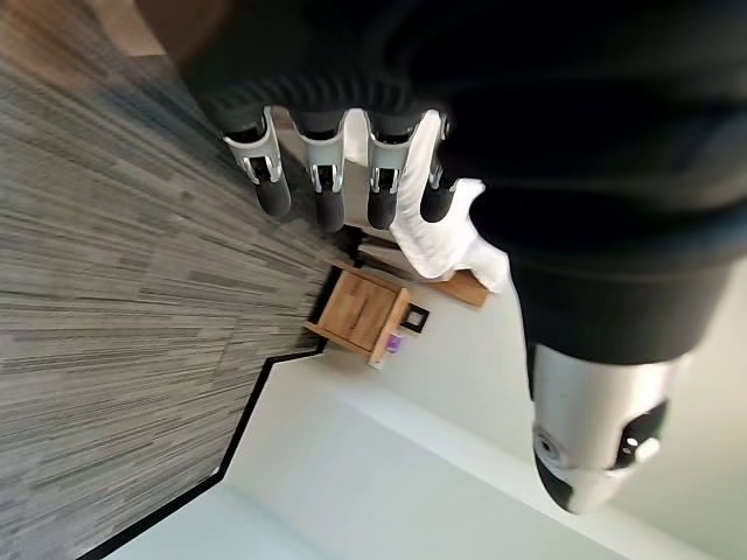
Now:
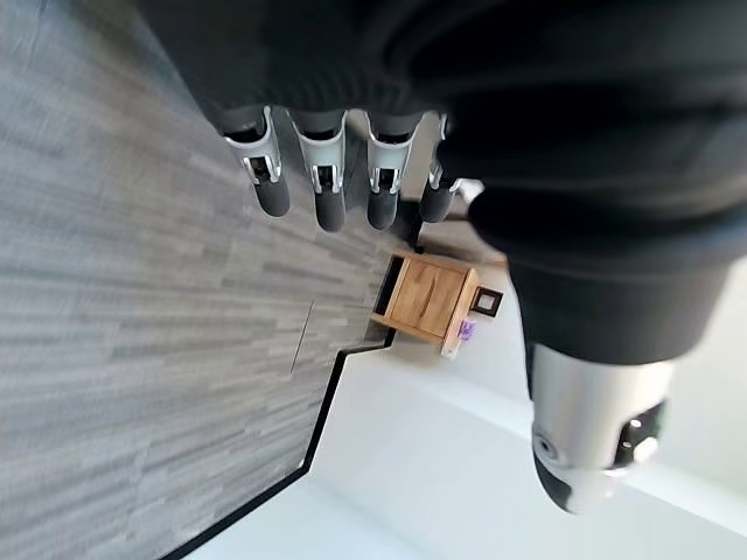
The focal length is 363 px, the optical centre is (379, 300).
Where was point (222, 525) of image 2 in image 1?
[120, 539]
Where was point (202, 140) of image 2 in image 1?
[131, 148]
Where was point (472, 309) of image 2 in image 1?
[400, 324]
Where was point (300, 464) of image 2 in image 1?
[215, 472]
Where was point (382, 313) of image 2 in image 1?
[315, 322]
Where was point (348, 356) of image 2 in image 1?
[275, 364]
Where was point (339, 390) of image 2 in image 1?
[262, 397]
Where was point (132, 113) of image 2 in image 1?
[50, 118]
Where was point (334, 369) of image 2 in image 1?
[260, 376]
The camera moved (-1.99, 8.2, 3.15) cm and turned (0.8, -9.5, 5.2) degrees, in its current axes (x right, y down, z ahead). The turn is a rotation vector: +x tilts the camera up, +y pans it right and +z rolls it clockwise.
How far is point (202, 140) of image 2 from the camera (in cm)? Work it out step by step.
In image 1: (131, 148)
Lens distortion: small
Without the rotation = (131, 148) rotated by (-0.8, 9.5, -5.2) degrees = (201, 186)
Parallax in y = 186 - 140 = 46 px
Pixels from centre = 186 - 300 = -114 px
Depth = (focal length * move down - pixels from centre * move ahead) / parallax = (363 * 8.2 - (-114) * 3.15) / 46 = (2976.6 - (-359.1)) / 46 = 3335.7 / 46 = 72.5 cm
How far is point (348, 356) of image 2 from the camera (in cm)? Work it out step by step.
In image 1: (275, 364)
Lens distortion: small
Without the rotation = (275, 364) rotated by (-0.8, 9.5, -5.2) degrees = (344, 373)
Parallax in y = 373 - 356 = 17 px
Pixels from centre = 373 - 300 = 73 px
Depth = (focal length * move down - pixels from centre * move ahead) / parallax = (363 * 8.2 - 73 * 3.15) / 17 = (2976.6 - 229.95) / 17 = 2746.65 / 17 = 161.6 cm
